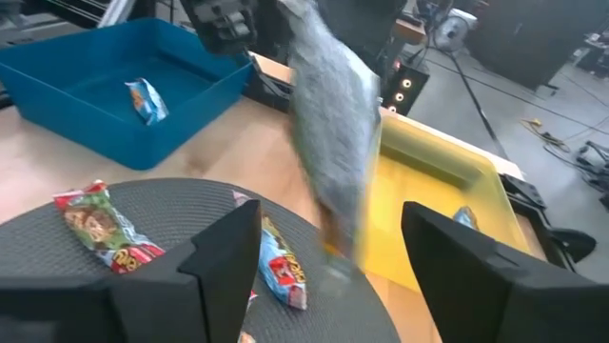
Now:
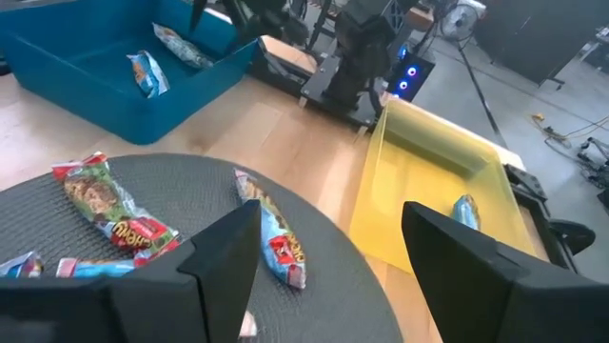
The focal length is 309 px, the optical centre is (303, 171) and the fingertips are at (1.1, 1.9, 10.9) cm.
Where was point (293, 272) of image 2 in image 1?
[293, 293]
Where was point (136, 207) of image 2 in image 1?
[136, 233]
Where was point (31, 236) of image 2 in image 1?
[33, 267]
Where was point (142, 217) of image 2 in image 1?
[142, 244]
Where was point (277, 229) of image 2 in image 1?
[276, 250]
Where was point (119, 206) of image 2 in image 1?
[119, 233]
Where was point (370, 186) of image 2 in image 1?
[368, 202]
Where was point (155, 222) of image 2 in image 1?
[155, 248]
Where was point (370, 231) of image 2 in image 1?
[370, 248]
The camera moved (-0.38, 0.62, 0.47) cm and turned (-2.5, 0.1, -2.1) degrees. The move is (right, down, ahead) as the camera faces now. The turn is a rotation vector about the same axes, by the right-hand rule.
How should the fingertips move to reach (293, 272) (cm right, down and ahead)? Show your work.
In image 1: (293, 293)
Lens distortion: small
Corrected for the turn = (293, 293) rotated by (2.5, -0.1, 2.1) degrees = (288, 277)
Shift in x = 288 - 293 = -5 px, too small to triangulate
Depth: about 25.7 cm
Right of the camera = (x - centre x) * depth / focal length = (293 - 303) * 25.7 / 309 = -0.8 cm
Down from the camera = (y - centre y) * depth / focal length = (272 - 171) * 25.7 / 309 = 8.4 cm
From the fingertips = (right, down, depth) - fingertips = (-0.8, 8.4, 25.7) - (1.1, 1.9, 10.9) = (-1.9, 6.5, 14.8) cm
Between the fingers? no
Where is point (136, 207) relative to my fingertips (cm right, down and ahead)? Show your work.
In image 1: (136, 233)
Lens distortion: small
Corrected for the turn = (136, 233) rotated by (2.5, -0.1, 2.1) degrees = (135, 213)
Shift in y = 213 - 207 = 6 px, too small to triangulate
Depth: about 26.3 cm
Right of the camera = (x - centre x) * depth / focal length = (136 - 303) * 26.3 / 309 = -14.2 cm
Down from the camera = (y - centre y) * depth / focal length = (207 - 171) * 26.3 / 309 = 3.1 cm
From the fingertips = (right, down, depth) - fingertips = (-14.2, 3.1, 26.3) - (1.1, 1.9, 10.9) = (-15.3, 1.2, 15.4) cm
Between the fingers? no
